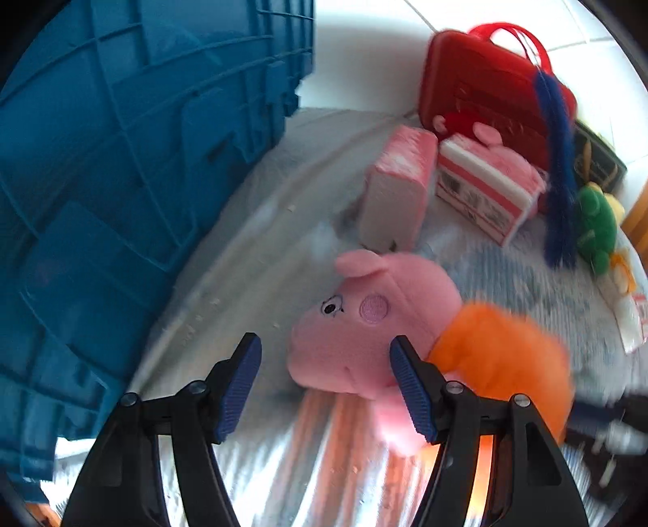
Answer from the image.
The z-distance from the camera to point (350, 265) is 0.142 m.
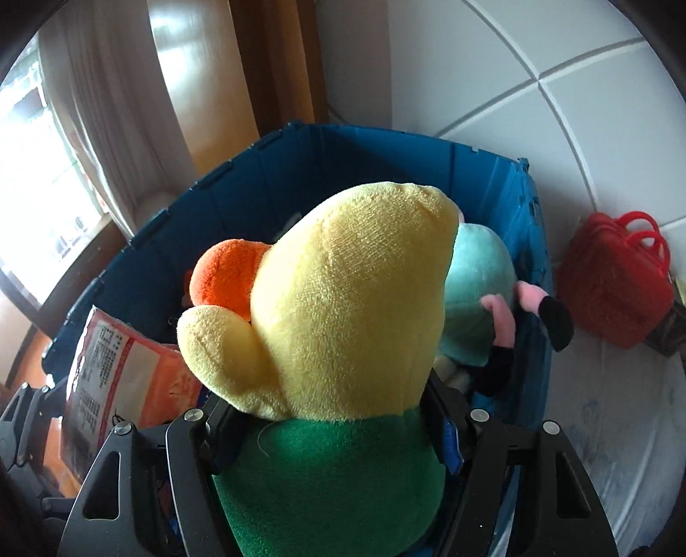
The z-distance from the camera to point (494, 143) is 0.384 m.
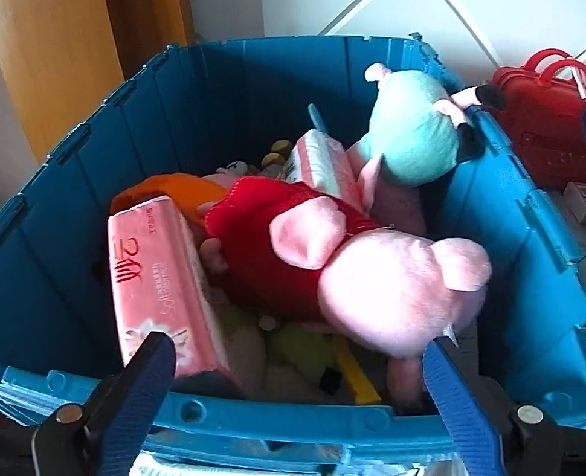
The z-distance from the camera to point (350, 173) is 0.359 m.
